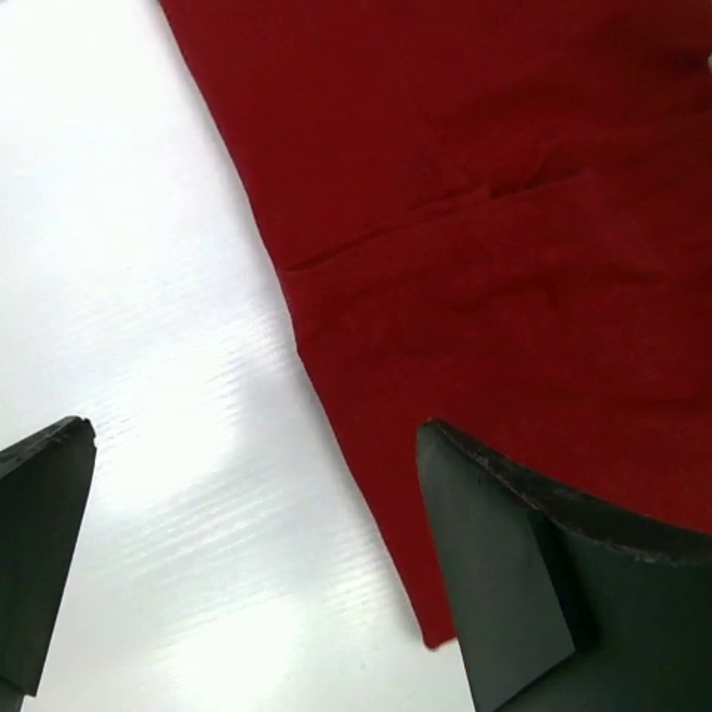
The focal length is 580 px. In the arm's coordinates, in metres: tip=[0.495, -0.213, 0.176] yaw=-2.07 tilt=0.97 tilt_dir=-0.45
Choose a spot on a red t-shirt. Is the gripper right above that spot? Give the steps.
Red t-shirt: pixel (512, 223)
Going straight down, the gripper lands at: (287, 417)
Offset right in the picture ≈ 0.108 m
Offset up in the picture ≈ 0.091 m
Picture right, in the arm's axes = (cos(yaw), sin(yaw)) = (cos(-2.07), sin(-2.07)) = (-0.479, -0.878)
Picture up, in the arm's axes = (-sin(yaw), cos(yaw)) = (0.878, -0.479)
Move = offset right × picture right + offset up × picture up = 0.108 × (-0.479, -0.878) + 0.091 × (0.878, -0.479) = (0.028, -0.138) m
Goal = tip + move = (0.495, -0.213) + (0.028, -0.138) = (0.523, -0.351) m
Length of the move = √(0.028² + (-0.138)²) = 0.141 m
Lined up (within 0.02 m)? 0.141 ≥ 0.02, so no
